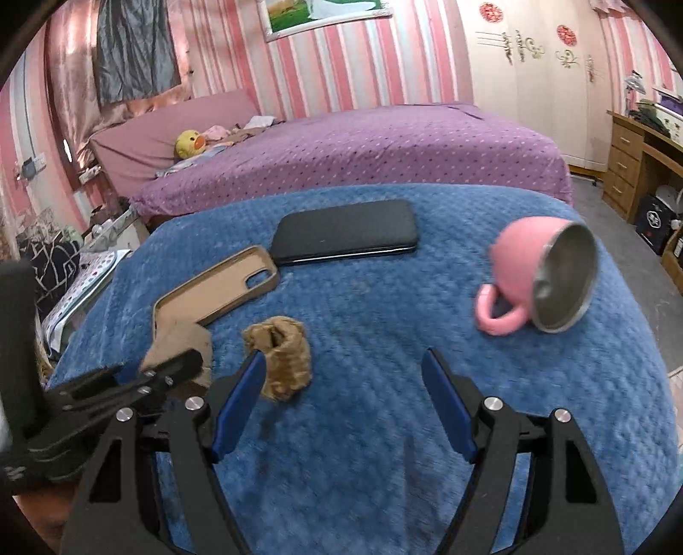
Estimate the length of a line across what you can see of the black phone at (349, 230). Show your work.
Physical size: about 14.9 cm
Opposite edges: (273, 239), (415, 224)
Size in the image = sqrt((415 - 273)^2 + (239 - 224)^2) = 143 px
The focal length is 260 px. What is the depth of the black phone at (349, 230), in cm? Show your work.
Depth = focal length * physical size / size in the image = 260 * 14.9 / 143 = 27.1 cm
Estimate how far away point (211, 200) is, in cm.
99.8
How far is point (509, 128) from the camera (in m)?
0.76
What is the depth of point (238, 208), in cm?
38.0
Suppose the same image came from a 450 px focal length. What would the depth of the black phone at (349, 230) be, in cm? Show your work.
Depth = focal length * physical size / size in the image = 450 * 14.9 / 143 = 46.9 cm
